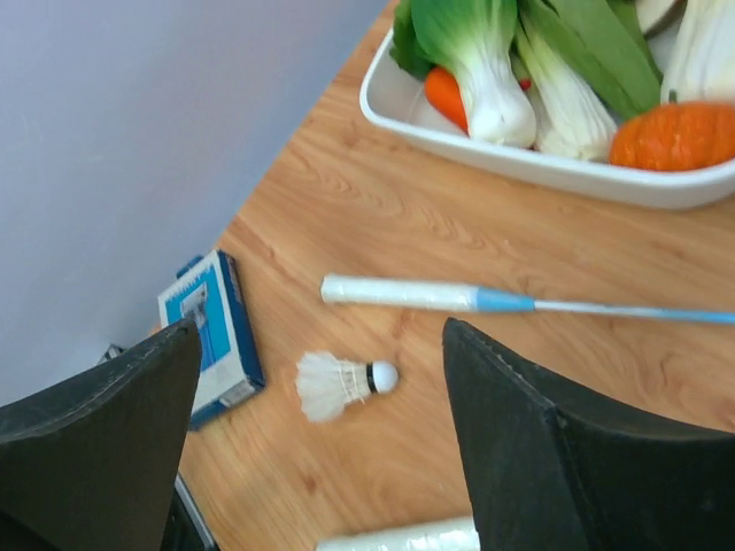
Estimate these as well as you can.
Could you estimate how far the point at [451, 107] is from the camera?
Estimated at 19.2 inches.

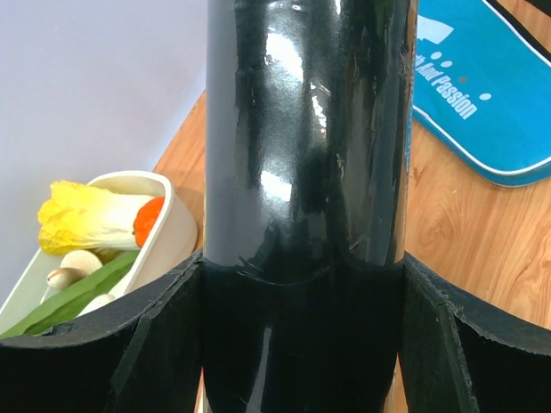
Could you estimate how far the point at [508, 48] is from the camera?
Estimated at 14.4 inches.

